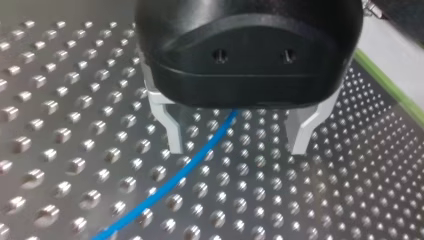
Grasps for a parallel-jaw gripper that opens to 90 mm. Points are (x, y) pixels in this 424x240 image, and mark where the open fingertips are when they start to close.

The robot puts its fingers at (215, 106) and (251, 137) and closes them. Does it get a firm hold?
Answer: No

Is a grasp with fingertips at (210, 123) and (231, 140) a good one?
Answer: Yes

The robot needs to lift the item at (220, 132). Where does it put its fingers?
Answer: [[179, 146], [212, 175]]

